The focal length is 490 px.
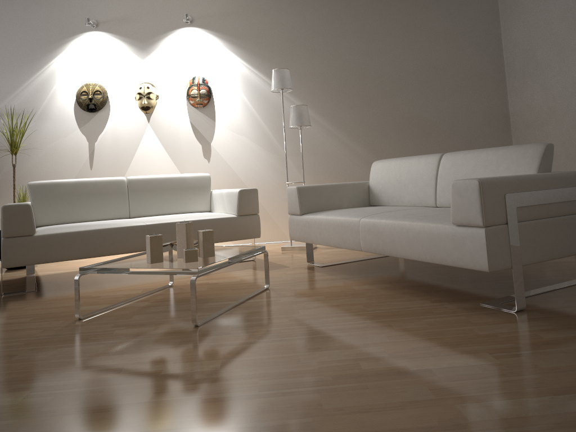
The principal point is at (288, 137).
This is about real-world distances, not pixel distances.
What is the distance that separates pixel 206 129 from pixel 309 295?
2.77 metres

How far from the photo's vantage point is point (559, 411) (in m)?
1.24

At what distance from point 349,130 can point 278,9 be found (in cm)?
149

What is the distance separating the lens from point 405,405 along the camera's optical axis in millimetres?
1320

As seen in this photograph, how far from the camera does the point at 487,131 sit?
17.2 ft

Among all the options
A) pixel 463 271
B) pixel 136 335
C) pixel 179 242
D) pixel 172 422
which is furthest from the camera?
pixel 463 271

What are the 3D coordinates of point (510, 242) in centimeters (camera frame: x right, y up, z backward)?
(96, -45, -212)

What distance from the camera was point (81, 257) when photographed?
3256 millimetres

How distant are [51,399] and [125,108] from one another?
3.84 meters

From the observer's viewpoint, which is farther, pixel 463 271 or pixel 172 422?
pixel 463 271

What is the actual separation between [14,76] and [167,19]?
166 centimetres

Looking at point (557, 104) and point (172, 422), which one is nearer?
point (172, 422)

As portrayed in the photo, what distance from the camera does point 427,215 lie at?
256cm

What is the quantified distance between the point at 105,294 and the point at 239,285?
0.82m

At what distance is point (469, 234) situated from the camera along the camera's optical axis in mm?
2132

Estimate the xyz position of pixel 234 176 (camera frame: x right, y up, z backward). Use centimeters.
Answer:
(-55, -41, -506)

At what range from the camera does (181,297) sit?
2.78 m

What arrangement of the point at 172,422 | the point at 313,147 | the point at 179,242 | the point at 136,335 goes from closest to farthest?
the point at 172,422 < the point at 136,335 < the point at 179,242 < the point at 313,147

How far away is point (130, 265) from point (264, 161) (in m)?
2.72

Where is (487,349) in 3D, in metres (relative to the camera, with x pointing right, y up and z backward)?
(0.69, -0.73, -1.69)

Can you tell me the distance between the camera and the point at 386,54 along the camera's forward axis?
526cm

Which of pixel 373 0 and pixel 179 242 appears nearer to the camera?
pixel 179 242

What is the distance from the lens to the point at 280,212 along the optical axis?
199 inches
